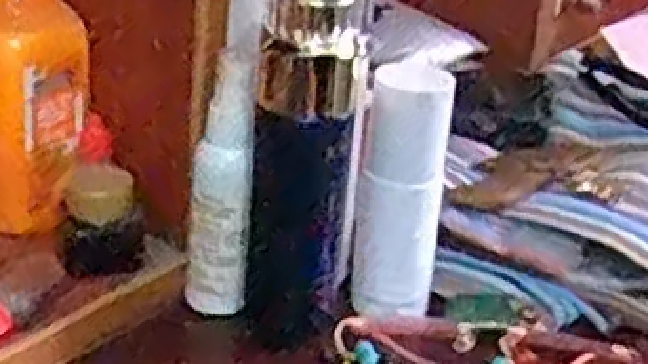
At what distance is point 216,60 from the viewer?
49.5cm

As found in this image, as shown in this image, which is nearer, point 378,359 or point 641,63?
point 378,359

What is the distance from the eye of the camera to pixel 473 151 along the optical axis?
65.0 cm

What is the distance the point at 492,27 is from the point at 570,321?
1.121 feet

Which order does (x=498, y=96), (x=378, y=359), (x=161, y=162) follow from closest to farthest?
1. (x=378, y=359)
2. (x=161, y=162)
3. (x=498, y=96)

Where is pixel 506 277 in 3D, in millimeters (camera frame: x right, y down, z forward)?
(87, 45, 543)

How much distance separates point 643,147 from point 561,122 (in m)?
0.053

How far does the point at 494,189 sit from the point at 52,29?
0.238 meters

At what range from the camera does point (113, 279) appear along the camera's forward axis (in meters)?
0.514

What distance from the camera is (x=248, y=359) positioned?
1.726 ft

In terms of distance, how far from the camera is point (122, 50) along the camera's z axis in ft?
1.722

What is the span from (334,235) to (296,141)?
4.8 centimetres

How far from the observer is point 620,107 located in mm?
736

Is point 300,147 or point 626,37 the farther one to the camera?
point 626,37

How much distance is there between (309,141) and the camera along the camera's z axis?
0.472 metres

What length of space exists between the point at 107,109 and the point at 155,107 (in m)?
0.028

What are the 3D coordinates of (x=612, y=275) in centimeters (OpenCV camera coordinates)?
(13.6, 4.4, 53.5)

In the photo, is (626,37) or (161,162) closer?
(161,162)

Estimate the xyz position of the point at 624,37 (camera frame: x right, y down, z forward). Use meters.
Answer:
(0.215, -0.104, 0.802)

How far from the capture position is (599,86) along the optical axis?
2.472 ft

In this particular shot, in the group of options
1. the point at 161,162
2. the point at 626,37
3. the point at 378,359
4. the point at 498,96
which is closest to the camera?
the point at 378,359

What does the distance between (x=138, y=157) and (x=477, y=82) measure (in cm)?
23.2

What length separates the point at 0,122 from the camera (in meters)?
0.515
